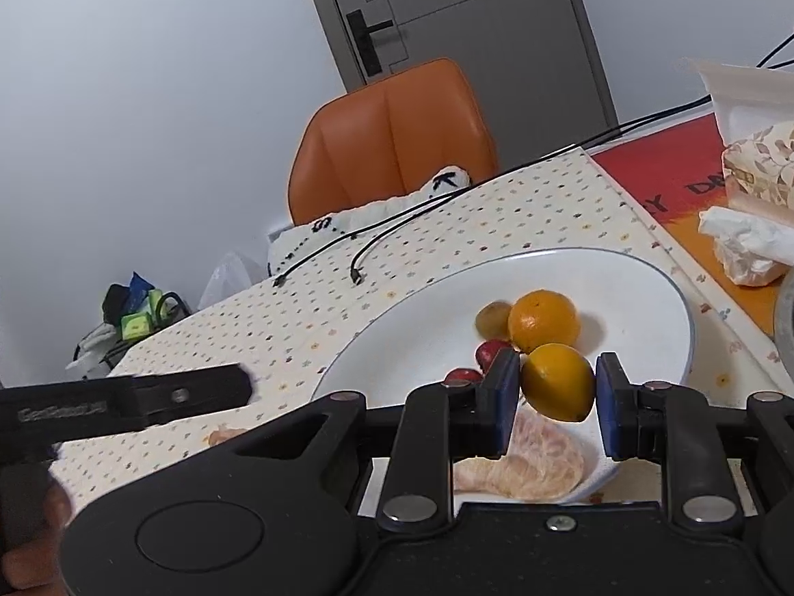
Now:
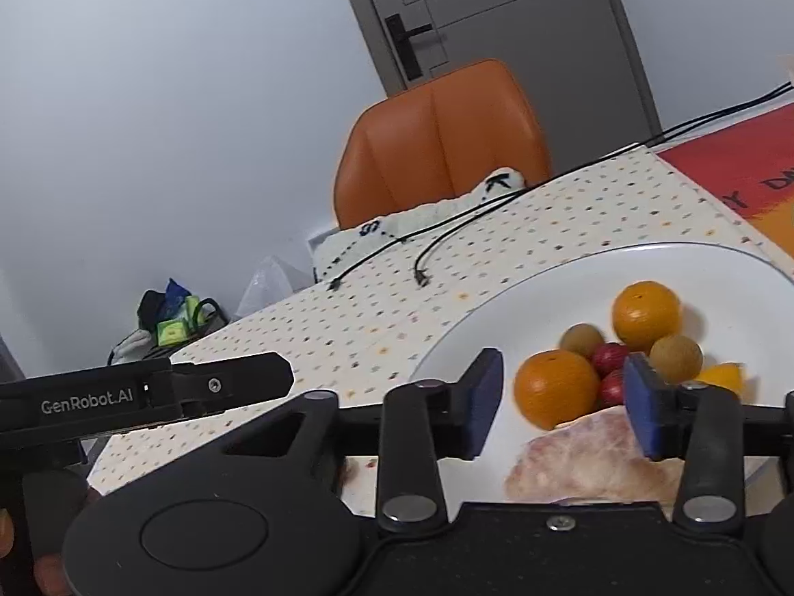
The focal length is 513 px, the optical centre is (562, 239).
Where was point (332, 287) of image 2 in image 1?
[277, 284]
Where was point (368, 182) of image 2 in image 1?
[322, 178]
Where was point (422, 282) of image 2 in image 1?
[357, 280]
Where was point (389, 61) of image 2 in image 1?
[349, 57]
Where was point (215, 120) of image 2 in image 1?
[179, 114]
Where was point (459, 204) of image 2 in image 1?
[408, 201]
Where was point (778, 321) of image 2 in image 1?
[662, 329]
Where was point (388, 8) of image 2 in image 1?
[350, 4]
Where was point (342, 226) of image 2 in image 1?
[296, 222]
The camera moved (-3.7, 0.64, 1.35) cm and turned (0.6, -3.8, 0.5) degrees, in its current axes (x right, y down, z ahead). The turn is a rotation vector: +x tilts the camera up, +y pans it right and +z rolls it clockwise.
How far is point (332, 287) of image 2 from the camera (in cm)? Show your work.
In image 1: (277, 284)
Lens distortion: too large to triangulate
Estimated depth ≈ 55.4 cm
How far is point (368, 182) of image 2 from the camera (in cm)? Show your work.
In image 1: (322, 178)
Lens distortion: too large to triangulate
Estimated depth ≈ 98.4 cm
